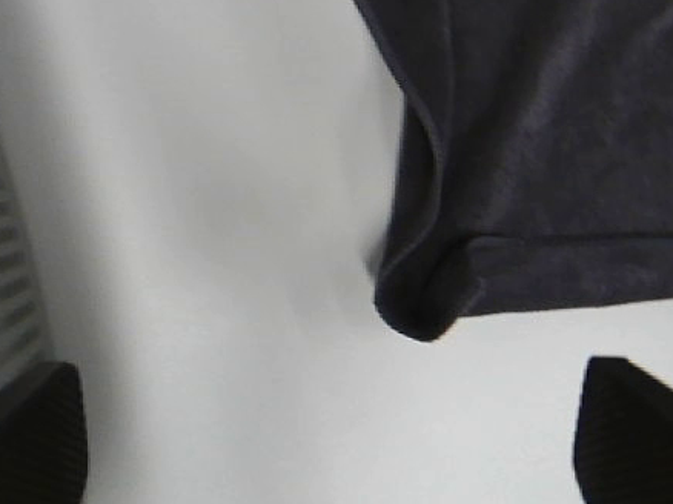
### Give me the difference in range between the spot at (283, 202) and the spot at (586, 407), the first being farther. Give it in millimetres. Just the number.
235

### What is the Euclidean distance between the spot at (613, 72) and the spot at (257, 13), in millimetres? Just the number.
172

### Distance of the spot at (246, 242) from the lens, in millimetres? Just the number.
355

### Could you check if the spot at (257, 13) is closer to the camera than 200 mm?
no

